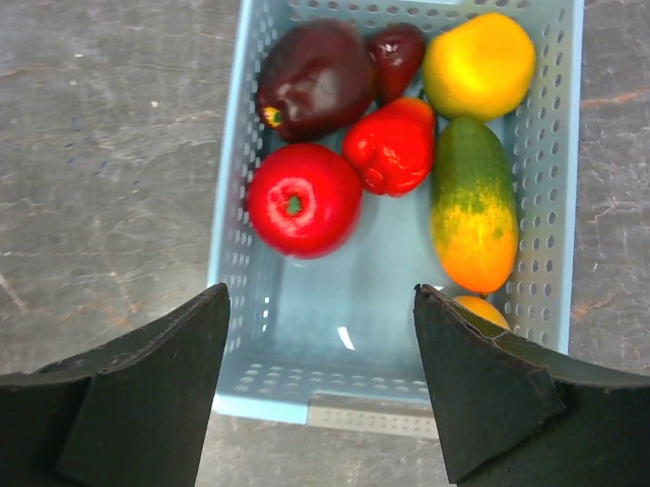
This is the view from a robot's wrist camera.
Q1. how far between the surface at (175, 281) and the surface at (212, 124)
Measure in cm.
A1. 13.1

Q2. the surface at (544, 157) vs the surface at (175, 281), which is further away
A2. surface at (175, 281)

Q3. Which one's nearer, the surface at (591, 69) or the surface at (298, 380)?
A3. surface at (298, 380)

